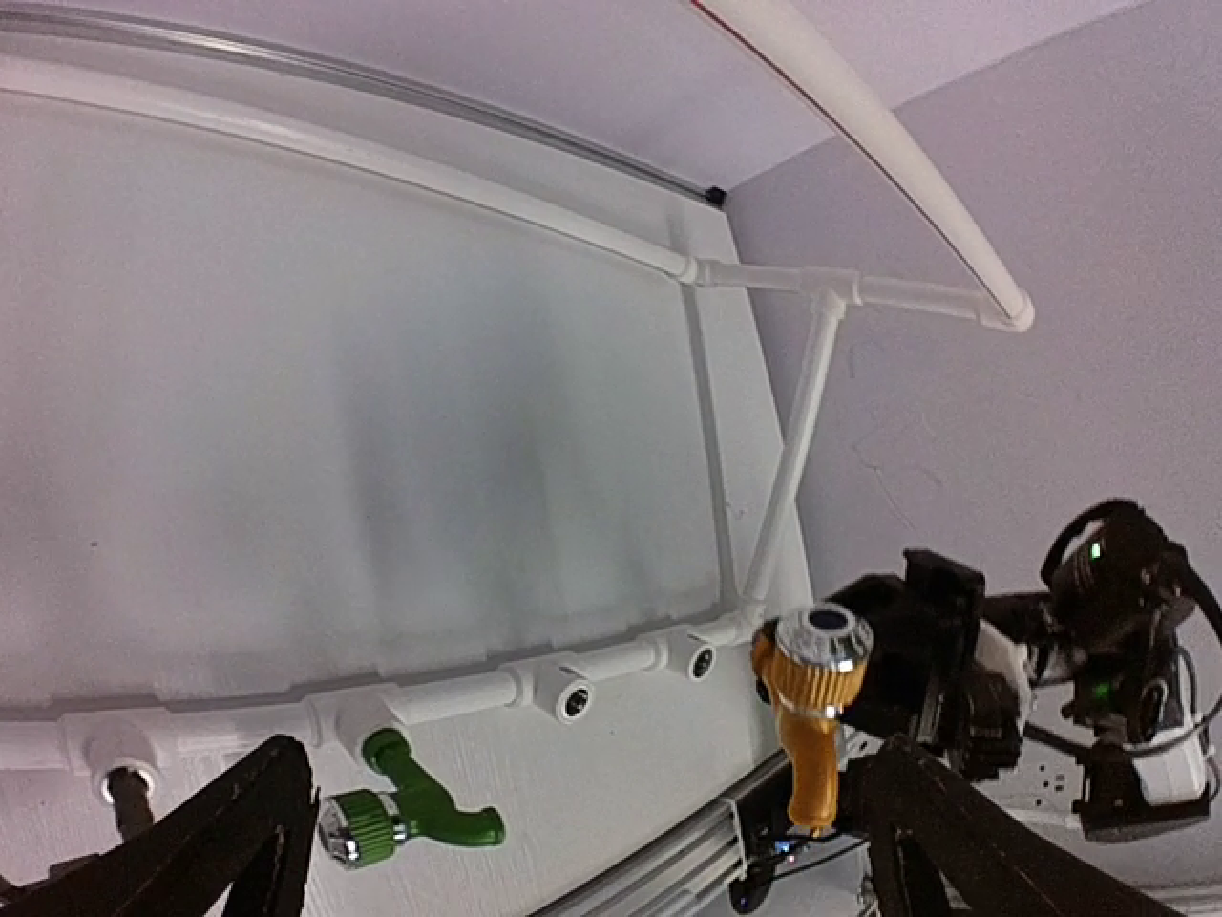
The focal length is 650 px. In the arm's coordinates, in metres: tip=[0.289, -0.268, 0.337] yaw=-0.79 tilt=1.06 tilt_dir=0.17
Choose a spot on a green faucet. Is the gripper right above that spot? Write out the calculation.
Green faucet: pixel (367, 826)
Where the gripper would land: (189, 674)
Gap right in the image ≈ 0.062 m
Gap up in the image ≈ -0.060 m
Image right, in the arm's axes = (cos(yaw), sin(yaw)) = (cos(-0.79), sin(-0.79)) = (0.704, -0.710)
Image up, in the arm's axes = (-sin(yaw), cos(yaw)) = (0.710, 0.704)
Move = gap right × image right + gap up × image up = 0.062 × (0.704, -0.710) + (-0.060) × (0.710, 0.704) = (0.001, -0.086) m
Goal = tip + move = (0.289, -0.268) + (0.001, -0.086) = (0.290, -0.354) m
Distance to move = √(0.001² + (-0.086)²) = 0.086 m
Lined up (within 0.02 m)? 0.086 ≥ 0.02, so no
